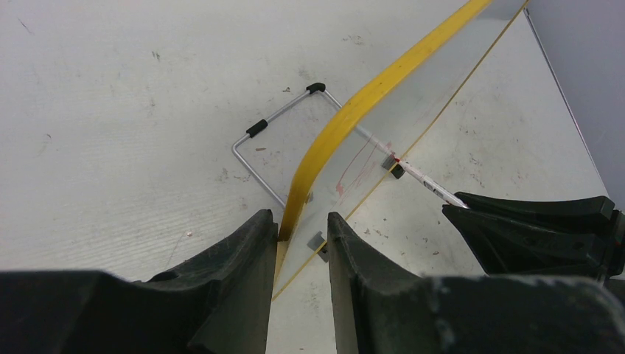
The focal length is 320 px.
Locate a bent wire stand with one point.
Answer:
(257, 128)

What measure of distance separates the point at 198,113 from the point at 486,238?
32.5 cm

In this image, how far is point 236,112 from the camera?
37.5 cm

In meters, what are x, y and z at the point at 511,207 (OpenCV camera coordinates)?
(0.187, 0.025, 0.295)

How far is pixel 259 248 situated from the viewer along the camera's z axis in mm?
105

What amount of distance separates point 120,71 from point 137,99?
0.04 metres

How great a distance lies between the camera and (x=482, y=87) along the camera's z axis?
58.7 centimetres

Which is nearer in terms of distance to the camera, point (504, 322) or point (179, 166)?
point (504, 322)

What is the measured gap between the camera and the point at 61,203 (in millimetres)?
284

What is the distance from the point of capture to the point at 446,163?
496 mm

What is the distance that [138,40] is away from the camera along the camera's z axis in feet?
1.15

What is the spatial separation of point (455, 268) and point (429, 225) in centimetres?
7.1

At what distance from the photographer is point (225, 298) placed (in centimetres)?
6.7

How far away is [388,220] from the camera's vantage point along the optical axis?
425mm

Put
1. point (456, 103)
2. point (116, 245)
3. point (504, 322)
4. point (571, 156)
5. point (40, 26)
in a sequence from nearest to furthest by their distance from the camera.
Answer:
point (504, 322) → point (116, 245) → point (40, 26) → point (456, 103) → point (571, 156)

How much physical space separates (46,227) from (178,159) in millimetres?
127

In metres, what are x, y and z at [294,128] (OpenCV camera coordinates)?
(-0.020, -0.066, 0.400)

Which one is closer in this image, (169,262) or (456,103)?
(169,262)
